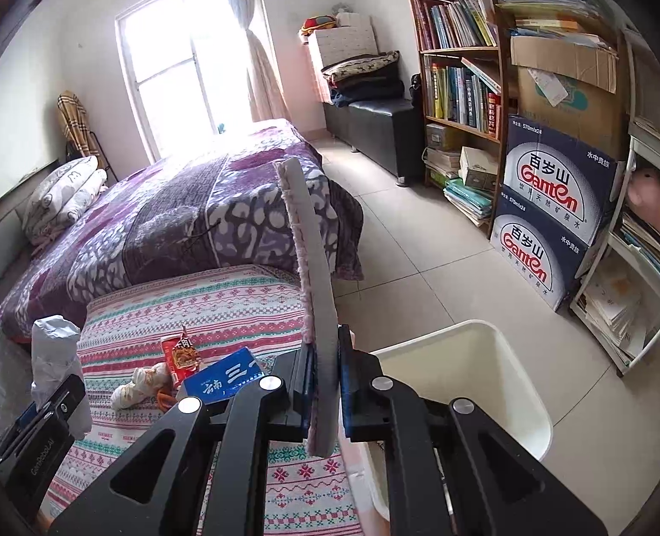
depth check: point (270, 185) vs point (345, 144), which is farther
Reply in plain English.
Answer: Point (345, 144) is the more distant one.
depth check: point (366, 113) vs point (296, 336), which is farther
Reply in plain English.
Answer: Point (366, 113) is the more distant one.
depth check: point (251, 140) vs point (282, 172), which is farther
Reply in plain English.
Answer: Point (251, 140) is the more distant one.
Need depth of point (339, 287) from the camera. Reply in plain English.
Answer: Around 0.780 m.
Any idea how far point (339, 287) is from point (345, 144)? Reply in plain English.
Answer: About 1.546 m.
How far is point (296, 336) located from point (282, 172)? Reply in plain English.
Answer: Just about 0.284 m.
